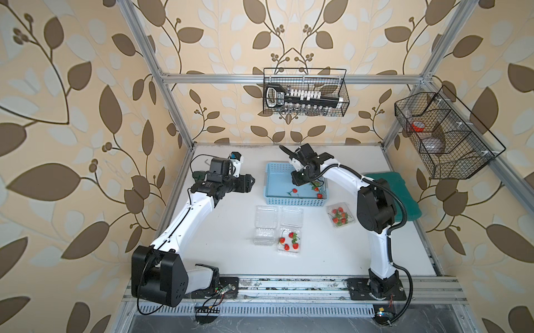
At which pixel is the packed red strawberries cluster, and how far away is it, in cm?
(340, 218), 92.5 cm
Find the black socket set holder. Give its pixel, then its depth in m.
(294, 101), 0.867 m
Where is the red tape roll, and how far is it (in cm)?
(419, 129), 84.2 cm
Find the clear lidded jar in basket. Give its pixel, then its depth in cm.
(427, 144), 73.5 cm
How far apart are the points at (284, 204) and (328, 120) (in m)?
0.539
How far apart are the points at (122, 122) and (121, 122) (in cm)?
0.3
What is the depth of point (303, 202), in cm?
93.9
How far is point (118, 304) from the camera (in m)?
0.731
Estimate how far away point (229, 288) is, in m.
0.748
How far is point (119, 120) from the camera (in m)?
0.734
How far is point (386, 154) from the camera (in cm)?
124.2
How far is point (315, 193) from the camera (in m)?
1.013
